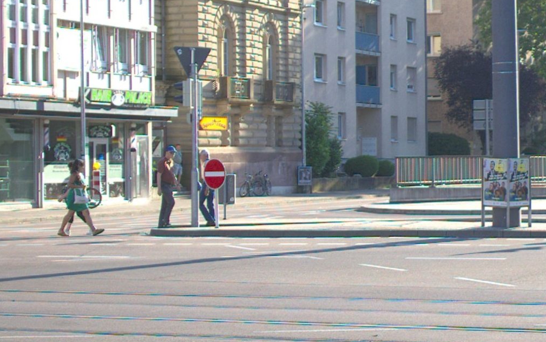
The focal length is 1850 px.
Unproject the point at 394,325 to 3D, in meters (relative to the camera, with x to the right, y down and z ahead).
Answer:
(1.12, 1.41, 17.04)

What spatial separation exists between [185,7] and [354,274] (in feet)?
180

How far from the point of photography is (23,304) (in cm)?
1952

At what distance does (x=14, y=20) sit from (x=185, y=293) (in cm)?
4141

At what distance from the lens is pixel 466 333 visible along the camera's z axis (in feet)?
53.3

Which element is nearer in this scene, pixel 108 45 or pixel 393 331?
pixel 393 331

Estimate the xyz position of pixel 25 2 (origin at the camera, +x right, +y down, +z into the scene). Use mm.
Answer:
(-8194, -5549, 61951)

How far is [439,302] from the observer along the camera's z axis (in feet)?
65.0

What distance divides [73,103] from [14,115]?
2.23m

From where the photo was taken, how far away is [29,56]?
6517 cm

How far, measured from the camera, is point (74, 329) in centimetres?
1694

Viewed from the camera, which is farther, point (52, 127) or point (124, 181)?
point (124, 181)

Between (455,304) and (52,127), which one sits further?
(52,127)

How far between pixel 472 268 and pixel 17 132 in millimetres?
41317

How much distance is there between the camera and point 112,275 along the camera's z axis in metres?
23.9

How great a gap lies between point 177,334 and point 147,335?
281 mm

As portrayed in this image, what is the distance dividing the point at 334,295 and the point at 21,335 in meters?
5.37

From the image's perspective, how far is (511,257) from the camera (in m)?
26.6

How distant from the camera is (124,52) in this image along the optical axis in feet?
228

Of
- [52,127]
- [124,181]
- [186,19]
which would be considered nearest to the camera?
[52,127]

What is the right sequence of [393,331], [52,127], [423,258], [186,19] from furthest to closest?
[186,19] > [52,127] > [423,258] > [393,331]

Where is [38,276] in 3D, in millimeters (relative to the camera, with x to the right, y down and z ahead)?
(-3012, 1342, 24020)

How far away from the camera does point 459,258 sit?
2675 cm
